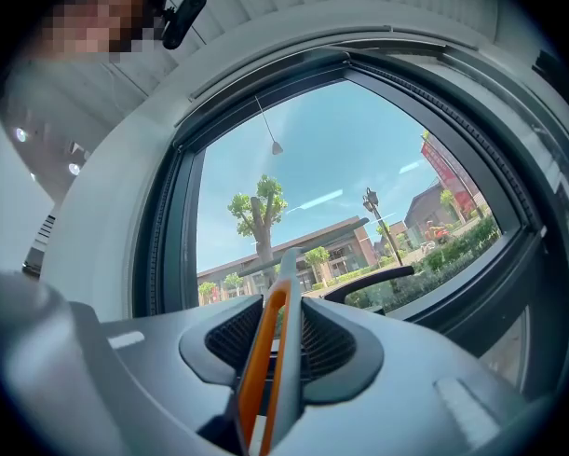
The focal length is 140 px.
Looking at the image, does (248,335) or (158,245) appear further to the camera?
(158,245)

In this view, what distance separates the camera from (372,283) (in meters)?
0.160

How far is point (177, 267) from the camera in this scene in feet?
1.131

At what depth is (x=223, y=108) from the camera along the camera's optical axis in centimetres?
42.8

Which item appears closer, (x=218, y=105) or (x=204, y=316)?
(x=204, y=316)

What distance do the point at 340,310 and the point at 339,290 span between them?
0.385 feet

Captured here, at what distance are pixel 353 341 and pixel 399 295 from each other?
0.188 metres

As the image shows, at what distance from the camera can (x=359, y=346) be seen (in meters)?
0.041

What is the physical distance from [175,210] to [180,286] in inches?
9.76

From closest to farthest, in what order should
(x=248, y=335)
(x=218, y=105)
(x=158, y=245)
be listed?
(x=248, y=335) < (x=158, y=245) < (x=218, y=105)

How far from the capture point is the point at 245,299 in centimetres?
9.0

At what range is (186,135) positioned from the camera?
47.2 cm

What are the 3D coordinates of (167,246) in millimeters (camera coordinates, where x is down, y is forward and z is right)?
(54, 335, -337)

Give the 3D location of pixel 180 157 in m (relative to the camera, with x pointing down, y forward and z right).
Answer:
(-0.304, 0.485, -0.447)

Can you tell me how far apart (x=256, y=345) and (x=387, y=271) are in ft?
0.570

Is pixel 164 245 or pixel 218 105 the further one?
pixel 218 105

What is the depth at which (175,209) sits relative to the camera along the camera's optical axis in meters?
0.402

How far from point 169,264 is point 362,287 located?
454 mm

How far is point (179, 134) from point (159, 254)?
0.565 metres

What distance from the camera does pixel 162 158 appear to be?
0.449m

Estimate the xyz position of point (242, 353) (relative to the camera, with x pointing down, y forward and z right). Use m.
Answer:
(0.084, 0.073, -0.028)

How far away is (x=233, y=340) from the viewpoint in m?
0.066

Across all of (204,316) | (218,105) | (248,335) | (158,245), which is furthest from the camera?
(218,105)
